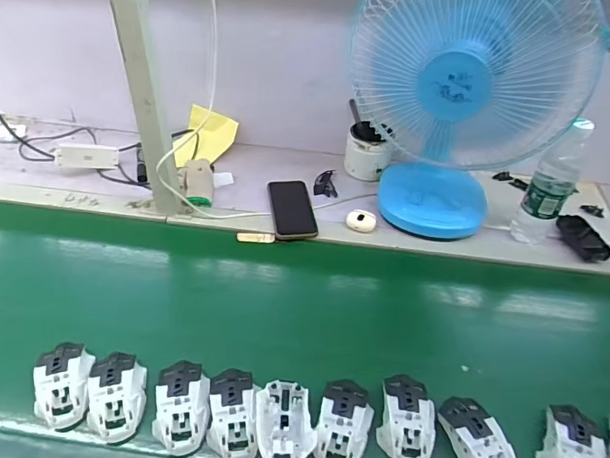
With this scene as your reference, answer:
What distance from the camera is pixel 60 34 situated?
0.943 meters

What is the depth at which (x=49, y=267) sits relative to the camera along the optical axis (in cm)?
72.8

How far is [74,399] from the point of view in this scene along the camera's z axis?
21.32 inches

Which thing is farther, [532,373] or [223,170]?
[532,373]

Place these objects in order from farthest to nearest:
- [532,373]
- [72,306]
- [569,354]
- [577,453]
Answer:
1. [532,373]
2. [569,354]
3. [72,306]
4. [577,453]

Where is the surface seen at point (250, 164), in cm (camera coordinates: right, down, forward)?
(-11.5, -13.4, 95.3)

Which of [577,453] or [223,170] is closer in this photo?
[577,453]

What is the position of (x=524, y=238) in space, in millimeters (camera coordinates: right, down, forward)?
(402, 18, 834)

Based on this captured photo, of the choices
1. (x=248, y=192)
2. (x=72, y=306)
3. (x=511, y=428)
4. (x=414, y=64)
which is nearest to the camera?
(x=414, y=64)

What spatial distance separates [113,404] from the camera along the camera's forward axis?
533 mm

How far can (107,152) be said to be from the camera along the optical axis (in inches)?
36.25

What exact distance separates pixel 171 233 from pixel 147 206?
230 mm

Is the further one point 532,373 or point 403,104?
point 532,373

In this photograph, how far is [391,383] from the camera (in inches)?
22.70

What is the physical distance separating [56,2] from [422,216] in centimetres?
82.1

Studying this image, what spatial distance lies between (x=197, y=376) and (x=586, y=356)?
87.9 centimetres

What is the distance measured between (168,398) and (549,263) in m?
0.720

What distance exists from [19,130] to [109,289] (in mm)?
536

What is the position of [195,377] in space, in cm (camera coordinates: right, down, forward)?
(-13.9, 18.8, 56.5)

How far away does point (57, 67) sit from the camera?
986mm

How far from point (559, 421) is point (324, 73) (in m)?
0.705

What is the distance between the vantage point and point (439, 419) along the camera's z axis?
21.88 inches

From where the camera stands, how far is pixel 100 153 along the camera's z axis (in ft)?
2.997
